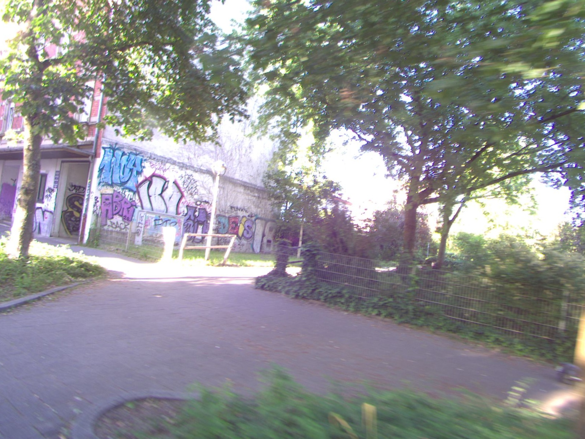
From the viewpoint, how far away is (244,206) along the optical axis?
21.4 metres

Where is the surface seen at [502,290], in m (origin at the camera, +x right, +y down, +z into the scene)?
(3.73, 1.21, 6.20)

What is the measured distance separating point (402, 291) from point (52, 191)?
53.8 feet

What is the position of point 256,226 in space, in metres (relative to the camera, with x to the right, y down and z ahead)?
(-2.22, 0.41, 22.31)

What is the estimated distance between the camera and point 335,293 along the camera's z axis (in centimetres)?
801

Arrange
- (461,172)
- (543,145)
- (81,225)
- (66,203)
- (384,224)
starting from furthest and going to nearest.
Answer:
1. (66,203)
2. (81,225)
3. (461,172)
4. (384,224)
5. (543,145)

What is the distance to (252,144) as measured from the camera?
71.1ft

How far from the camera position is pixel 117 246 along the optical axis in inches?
568

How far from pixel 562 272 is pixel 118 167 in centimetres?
1535

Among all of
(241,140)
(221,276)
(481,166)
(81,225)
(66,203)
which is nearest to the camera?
(221,276)

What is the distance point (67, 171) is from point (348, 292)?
1490 cm

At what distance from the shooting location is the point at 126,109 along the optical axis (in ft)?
25.2

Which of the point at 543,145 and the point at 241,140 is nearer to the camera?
the point at 543,145

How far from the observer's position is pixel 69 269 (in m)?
7.76

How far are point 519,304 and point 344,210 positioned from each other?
3972 millimetres

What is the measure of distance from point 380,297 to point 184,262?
7.38 meters

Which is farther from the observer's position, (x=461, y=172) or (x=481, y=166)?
(x=481, y=166)

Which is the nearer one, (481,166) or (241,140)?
(481,166)

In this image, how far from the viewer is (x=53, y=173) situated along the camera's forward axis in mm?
16909

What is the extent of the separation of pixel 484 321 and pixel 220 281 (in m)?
6.54

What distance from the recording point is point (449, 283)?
7.40 metres

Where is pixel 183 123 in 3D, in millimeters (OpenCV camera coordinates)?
(-2768, -2338, 9401)

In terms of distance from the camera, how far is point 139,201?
16.2 m
